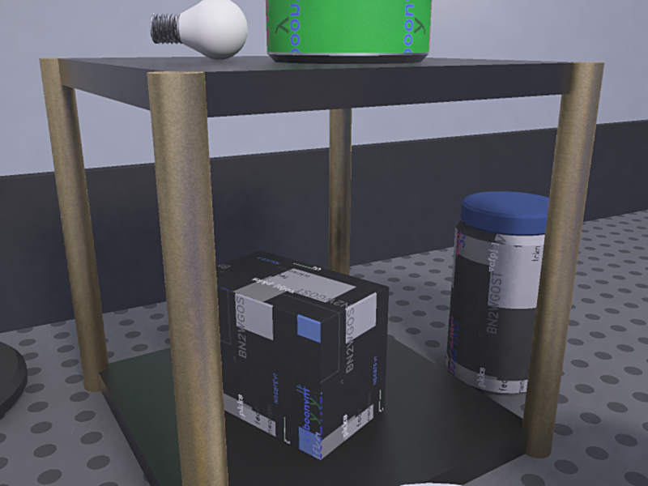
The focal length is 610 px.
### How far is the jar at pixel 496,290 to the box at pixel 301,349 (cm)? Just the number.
15.6

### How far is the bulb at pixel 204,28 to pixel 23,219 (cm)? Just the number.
44.4

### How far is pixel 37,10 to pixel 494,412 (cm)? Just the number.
345.3

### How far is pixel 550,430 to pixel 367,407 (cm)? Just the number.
11.3

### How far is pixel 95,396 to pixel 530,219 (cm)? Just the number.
33.4

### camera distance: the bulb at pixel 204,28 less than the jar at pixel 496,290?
yes

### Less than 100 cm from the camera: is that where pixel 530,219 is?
yes

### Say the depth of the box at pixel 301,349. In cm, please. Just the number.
34.4

